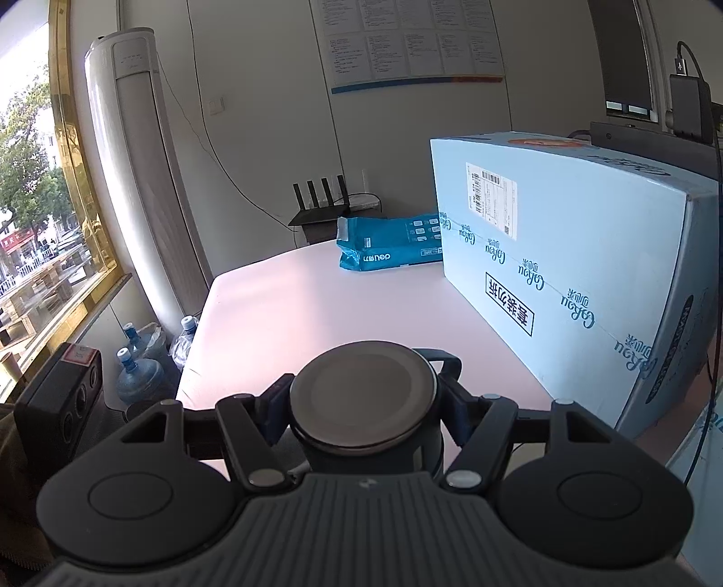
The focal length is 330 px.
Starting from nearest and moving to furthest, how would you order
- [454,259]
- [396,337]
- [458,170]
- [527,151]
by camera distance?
1. [527,151]
2. [458,170]
3. [396,337]
4. [454,259]

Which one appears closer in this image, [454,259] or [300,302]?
[454,259]

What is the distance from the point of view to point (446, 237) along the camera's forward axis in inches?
23.60

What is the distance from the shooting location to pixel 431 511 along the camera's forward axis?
0.048 metres

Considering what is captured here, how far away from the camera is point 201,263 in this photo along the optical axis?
59.97 inches

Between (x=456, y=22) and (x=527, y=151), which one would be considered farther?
(x=456, y=22)

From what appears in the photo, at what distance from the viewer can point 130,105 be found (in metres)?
0.943

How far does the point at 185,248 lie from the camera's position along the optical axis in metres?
1.406

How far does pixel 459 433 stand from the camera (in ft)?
0.331

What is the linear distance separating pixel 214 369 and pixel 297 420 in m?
0.487

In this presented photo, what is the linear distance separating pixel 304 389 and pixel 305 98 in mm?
1858

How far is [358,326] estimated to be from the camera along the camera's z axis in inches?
22.33

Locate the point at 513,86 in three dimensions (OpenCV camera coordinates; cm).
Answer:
(100.1, -143.9, 178.3)

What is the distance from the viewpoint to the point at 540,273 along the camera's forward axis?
33.6 centimetres

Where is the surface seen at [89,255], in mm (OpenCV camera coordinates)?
(-1741, -276, 1573)

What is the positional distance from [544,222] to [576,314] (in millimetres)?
99

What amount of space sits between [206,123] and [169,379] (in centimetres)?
131.6

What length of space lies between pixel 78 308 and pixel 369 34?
212.1cm

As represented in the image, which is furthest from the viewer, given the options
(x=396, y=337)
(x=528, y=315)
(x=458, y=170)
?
(x=396, y=337)

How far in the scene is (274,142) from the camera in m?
1.635

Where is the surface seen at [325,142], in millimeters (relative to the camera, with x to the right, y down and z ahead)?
(-220, -864, 1710)

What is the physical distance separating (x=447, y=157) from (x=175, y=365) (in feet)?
4.596

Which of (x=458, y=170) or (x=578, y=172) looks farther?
(x=458, y=170)
